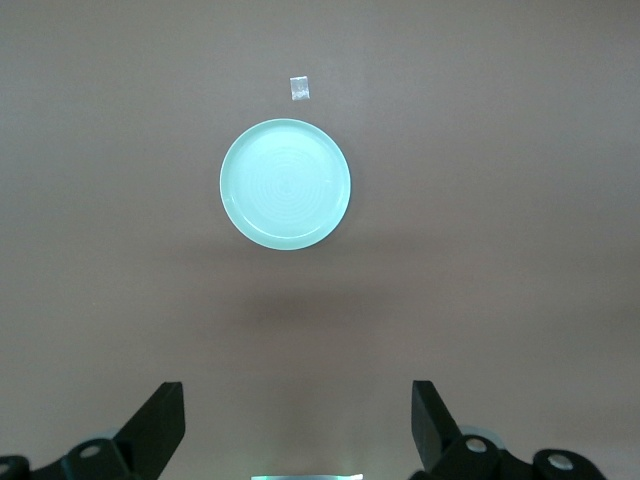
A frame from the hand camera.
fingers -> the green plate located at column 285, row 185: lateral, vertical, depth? 4.5 cm left, 11.2 cm up and 41.1 cm forward.
